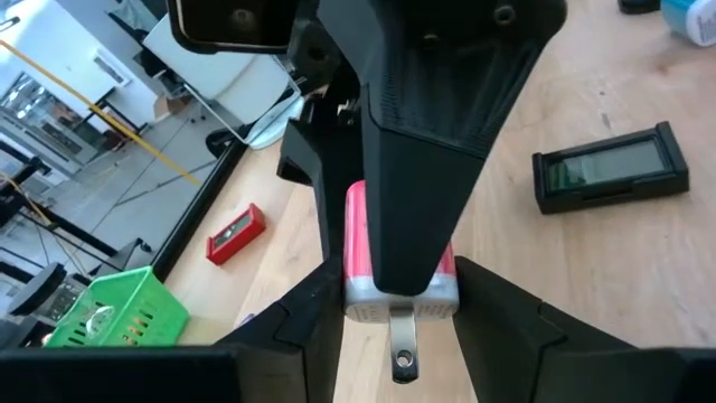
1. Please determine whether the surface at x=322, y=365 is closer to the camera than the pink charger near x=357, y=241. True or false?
True
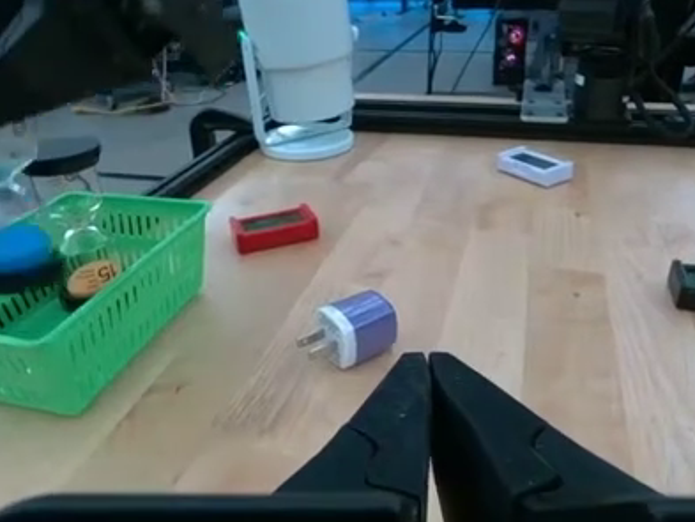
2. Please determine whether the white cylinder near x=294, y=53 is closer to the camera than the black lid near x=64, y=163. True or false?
False
